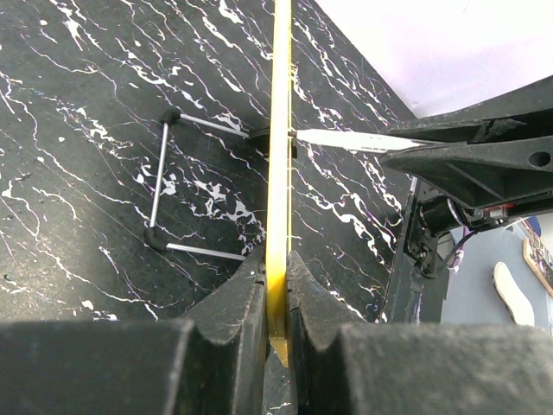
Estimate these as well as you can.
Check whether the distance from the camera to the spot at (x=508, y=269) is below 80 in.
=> yes
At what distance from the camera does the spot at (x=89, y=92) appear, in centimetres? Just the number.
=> 35.8
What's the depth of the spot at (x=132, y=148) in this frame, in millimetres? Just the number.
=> 364
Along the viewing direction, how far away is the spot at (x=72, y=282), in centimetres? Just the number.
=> 29.2
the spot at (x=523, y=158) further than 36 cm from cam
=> no
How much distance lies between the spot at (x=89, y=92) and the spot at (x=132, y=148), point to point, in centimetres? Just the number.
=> 6.6
